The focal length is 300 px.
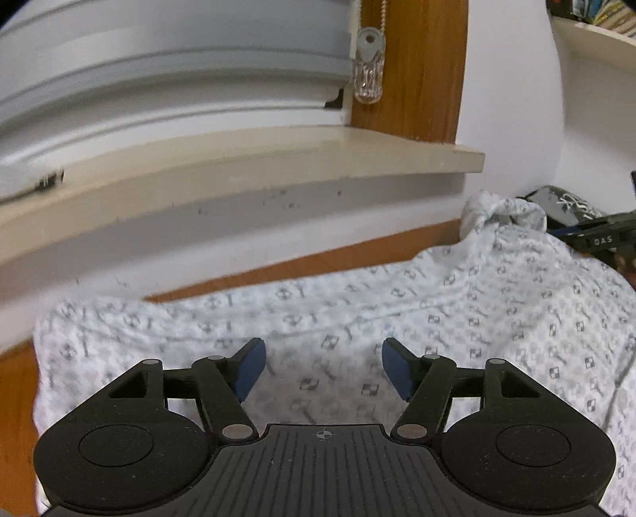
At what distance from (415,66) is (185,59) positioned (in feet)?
0.737

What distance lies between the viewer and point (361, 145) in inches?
8.91

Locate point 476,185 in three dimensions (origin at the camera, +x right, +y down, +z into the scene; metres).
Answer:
(0.237, -0.138, 0.411)

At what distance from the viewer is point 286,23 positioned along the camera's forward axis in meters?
0.220

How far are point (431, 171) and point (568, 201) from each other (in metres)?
0.470

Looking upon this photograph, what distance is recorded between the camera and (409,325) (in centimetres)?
20.3

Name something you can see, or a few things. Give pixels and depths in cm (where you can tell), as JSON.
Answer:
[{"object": "white patterned shirt", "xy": [398, 318], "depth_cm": 20.5}, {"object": "window sill", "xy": [278, 158]}]

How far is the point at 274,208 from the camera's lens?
25.4 cm

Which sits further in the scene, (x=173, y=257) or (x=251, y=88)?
(x=251, y=88)

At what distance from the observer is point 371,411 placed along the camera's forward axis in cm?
15.3

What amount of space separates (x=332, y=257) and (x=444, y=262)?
4.28 inches

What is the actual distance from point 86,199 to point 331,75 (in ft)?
0.898

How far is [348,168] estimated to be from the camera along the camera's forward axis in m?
0.226

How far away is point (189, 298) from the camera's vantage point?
210 millimetres

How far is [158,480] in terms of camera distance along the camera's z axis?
0.131 ft

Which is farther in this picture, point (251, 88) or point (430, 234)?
point (430, 234)

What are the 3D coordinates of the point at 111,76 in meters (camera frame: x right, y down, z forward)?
(-0.183, -0.169, 0.163)

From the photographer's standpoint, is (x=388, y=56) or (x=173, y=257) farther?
(x=388, y=56)
